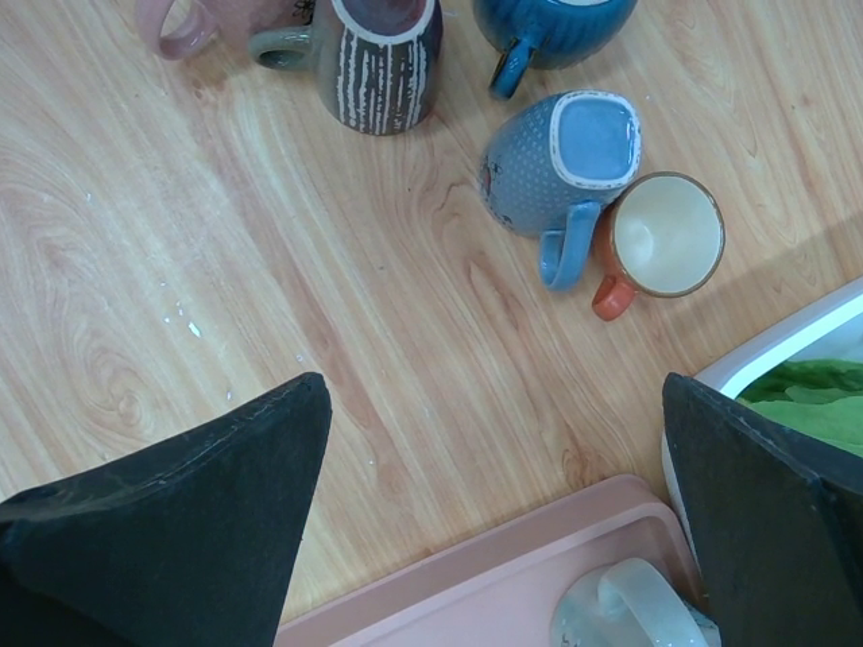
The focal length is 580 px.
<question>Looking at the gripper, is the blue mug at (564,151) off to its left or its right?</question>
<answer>Right.</answer>
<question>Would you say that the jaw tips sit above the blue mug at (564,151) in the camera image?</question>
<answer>No.</answer>
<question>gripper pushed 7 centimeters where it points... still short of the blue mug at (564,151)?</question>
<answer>Yes.</answer>
